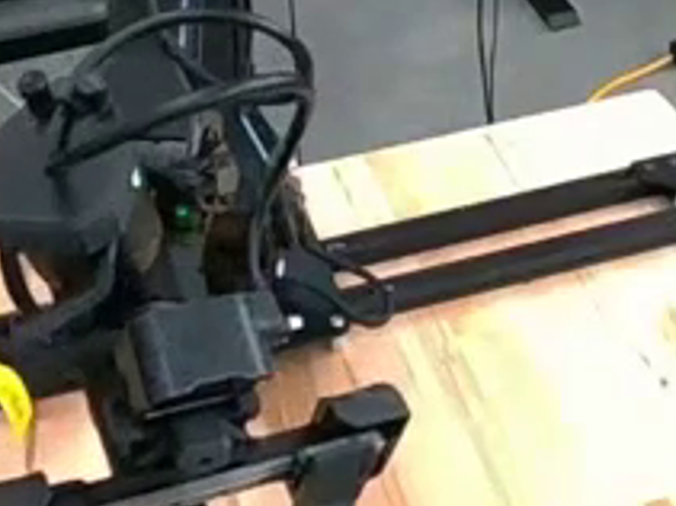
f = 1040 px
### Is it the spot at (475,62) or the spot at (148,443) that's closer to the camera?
the spot at (148,443)

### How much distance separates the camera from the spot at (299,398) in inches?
around 27.9 inches

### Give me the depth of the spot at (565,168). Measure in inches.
around 33.9 inches

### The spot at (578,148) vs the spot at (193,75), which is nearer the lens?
the spot at (193,75)

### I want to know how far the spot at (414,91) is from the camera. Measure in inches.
around 93.6 inches

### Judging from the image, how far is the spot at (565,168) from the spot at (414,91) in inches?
around 60.9 inches

